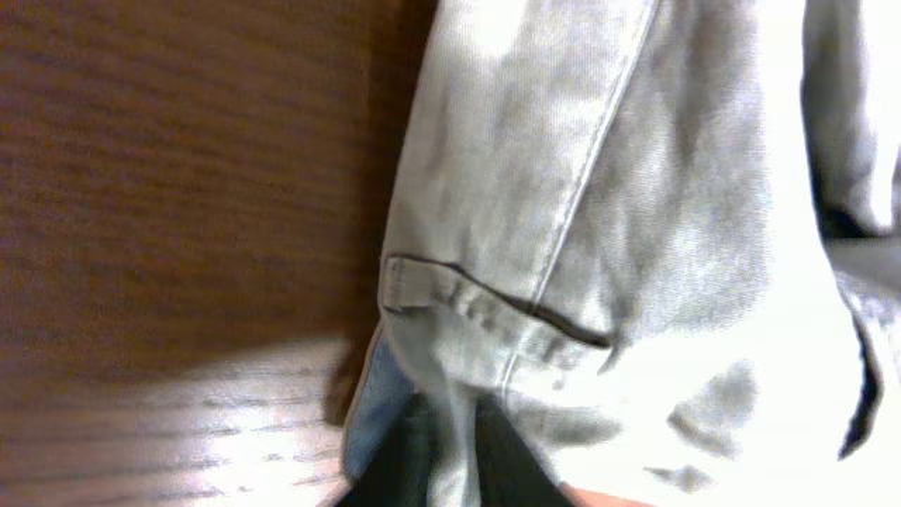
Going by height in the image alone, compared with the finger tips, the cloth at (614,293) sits higher.
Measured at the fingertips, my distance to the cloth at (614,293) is 4 centimeters.
